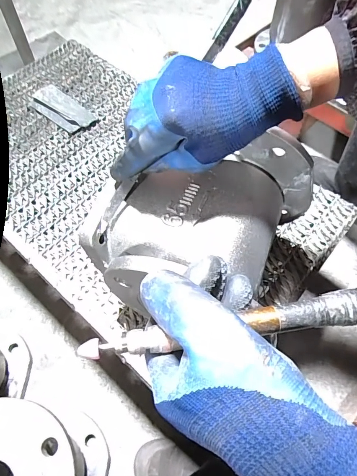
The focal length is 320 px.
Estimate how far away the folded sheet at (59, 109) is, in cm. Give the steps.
Edge pixels: (36, 91), (88, 127)
True span ≈ 11.8 cm
Apparent span = √((88 - 36)² + (127 - 91)²) = 63 px
Distance = focal length × true span / apparent span = 320 × 11.8 / 63 = 59.9 cm
